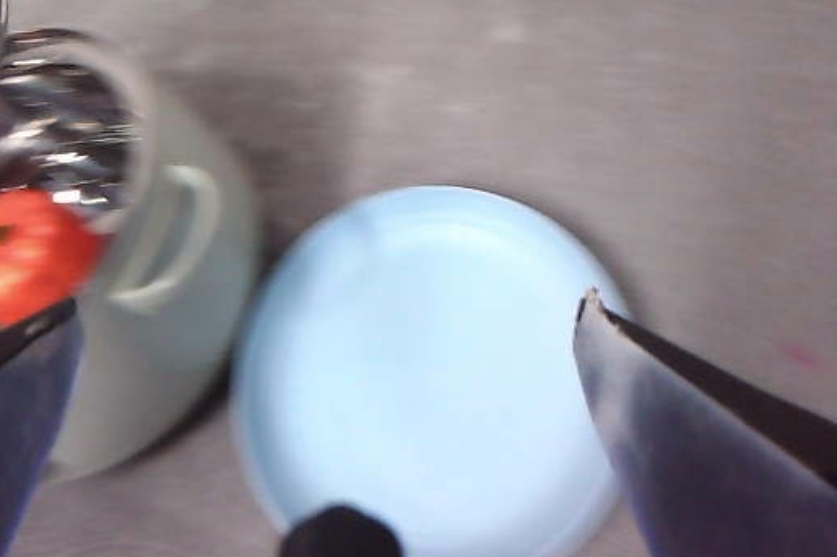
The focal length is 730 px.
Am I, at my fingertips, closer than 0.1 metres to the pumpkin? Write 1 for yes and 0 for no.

0

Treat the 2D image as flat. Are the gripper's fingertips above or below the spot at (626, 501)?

above

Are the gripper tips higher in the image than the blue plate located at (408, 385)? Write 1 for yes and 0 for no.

1

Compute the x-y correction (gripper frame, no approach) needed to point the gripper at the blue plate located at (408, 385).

right: 0.042 metres / down: 0.167 metres

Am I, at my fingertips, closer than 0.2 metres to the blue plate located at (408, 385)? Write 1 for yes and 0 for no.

0

